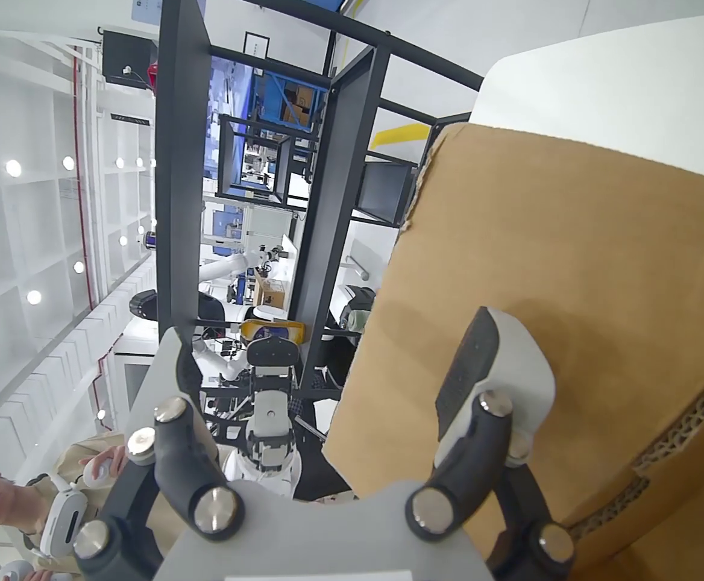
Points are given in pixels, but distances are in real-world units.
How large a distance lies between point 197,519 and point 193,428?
27 mm

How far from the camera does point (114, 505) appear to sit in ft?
0.211

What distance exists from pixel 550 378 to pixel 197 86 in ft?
2.572

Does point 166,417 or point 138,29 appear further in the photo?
point 138,29

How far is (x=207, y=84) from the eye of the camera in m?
0.687

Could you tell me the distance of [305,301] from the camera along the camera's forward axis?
2.853ft

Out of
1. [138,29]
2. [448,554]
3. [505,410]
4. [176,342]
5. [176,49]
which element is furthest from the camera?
[138,29]

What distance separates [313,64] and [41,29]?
108.26 inches

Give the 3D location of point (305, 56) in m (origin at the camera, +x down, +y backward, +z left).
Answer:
(-2.802, -3.462, 0.576)

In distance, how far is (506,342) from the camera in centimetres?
8.5

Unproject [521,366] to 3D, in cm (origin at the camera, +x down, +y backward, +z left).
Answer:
(2.2, -8.1, -4.6)

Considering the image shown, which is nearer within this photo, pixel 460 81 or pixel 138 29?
pixel 460 81

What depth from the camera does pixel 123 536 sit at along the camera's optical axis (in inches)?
2.30

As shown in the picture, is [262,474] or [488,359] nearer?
[488,359]

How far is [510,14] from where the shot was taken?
47.51 inches

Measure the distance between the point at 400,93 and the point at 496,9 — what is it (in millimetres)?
861

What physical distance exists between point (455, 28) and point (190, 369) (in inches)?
84.32

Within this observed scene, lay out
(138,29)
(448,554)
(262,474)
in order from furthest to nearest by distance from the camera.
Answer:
1. (138,29)
2. (262,474)
3. (448,554)

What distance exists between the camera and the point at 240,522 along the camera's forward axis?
5.4cm

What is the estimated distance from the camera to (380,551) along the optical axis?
5.3cm

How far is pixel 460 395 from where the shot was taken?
8.8 centimetres

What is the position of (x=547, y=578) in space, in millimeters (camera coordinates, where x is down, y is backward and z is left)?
(65, -61, -44)

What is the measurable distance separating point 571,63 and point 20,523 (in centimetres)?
141.1
